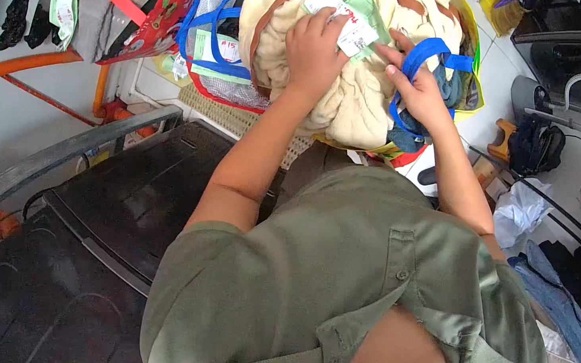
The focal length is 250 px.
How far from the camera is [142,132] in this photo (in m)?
1.316

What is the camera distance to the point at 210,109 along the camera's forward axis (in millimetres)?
1194

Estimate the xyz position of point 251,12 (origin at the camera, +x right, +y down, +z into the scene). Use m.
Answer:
(-0.076, -0.302, 0.362)

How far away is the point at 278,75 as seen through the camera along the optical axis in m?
0.388

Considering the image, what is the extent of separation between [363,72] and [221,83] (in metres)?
0.336

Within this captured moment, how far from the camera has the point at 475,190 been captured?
10.66 inches

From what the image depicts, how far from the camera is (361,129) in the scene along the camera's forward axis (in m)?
0.400

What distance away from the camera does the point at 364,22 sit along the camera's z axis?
287mm

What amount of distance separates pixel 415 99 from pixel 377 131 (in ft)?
0.409

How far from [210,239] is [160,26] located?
1.455ft

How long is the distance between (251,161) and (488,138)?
4.594 feet

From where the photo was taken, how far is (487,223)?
0.873 ft

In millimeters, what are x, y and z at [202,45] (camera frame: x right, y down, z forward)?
(-193, -286, 441)

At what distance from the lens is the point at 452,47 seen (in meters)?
0.318

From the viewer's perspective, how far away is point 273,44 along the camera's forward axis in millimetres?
346

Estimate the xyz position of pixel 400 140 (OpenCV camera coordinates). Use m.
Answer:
(0.191, -0.071, 0.392)

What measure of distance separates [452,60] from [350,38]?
0.198 m
